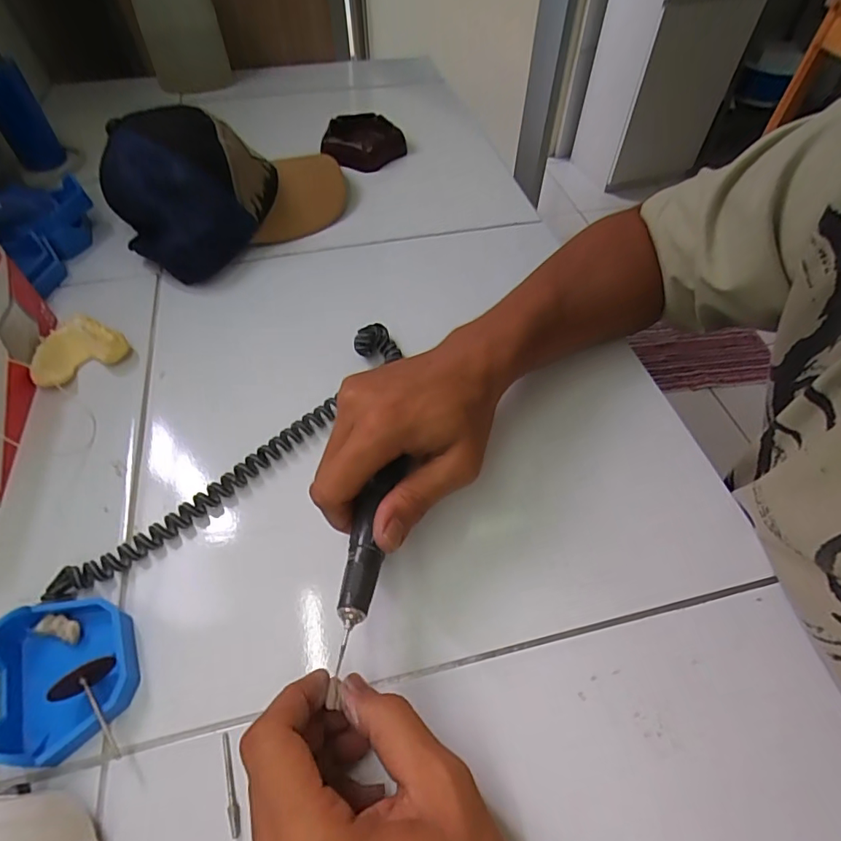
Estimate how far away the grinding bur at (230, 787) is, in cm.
24.2
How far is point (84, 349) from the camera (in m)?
0.383
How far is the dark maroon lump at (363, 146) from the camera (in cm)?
61.6
